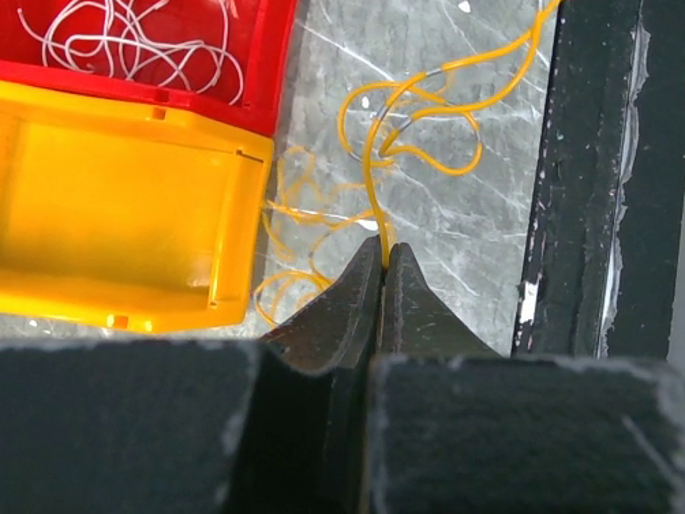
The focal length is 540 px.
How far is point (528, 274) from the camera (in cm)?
39.2
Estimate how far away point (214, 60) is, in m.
0.37
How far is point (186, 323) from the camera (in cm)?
29.9
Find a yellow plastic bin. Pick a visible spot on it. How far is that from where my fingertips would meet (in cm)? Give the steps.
Where the fingertips would meet: pixel (390, 253), depth: about 14.9 cm
Yellow plastic bin: pixel (118, 207), depth: about 35.6 cm
Forward = object depth - fingertip depth = 35.6 - 14.9 = 20.7 cm
Right of the fingertips: about -19.1 cm
Down from the fingertips: about -0.6 cm
Distance = sqrt(forward^2 + right^2 + down^2) = sqrt(20.7^2 + (-19.1)^2 + (-0.6)^2) = 28.2 cm
